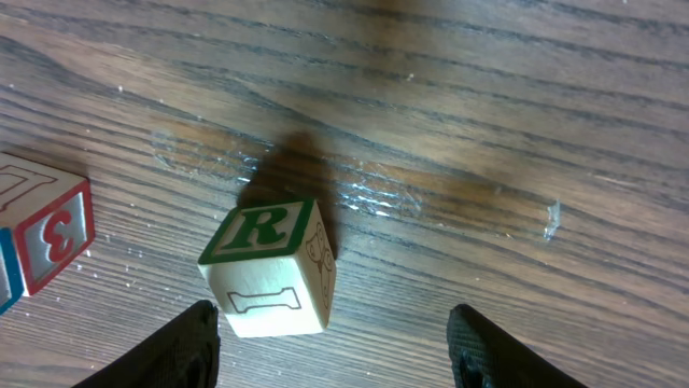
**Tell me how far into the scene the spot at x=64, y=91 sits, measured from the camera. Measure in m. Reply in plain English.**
Measured from the camera, the spot at x=64, y=91 is 0.103 meters away.

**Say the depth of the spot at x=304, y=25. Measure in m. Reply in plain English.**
In this image, the depth of the spot at x=304, y=25 is roughly 0.088 meters.

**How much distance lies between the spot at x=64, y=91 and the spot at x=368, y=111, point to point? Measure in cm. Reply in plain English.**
The vector from the spot at x=64, y=91 to the spot at x=368, y=111 has a length of 9.1 centimeters.

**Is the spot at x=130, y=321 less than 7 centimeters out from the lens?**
No

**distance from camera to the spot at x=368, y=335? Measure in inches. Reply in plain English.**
From the lens, the spot at x=368, y=335 is about 5.7 inches away.

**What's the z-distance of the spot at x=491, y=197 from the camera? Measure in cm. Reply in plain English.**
The camera is separated from the spot at x=491, y=197 by 10.7 centimeters.

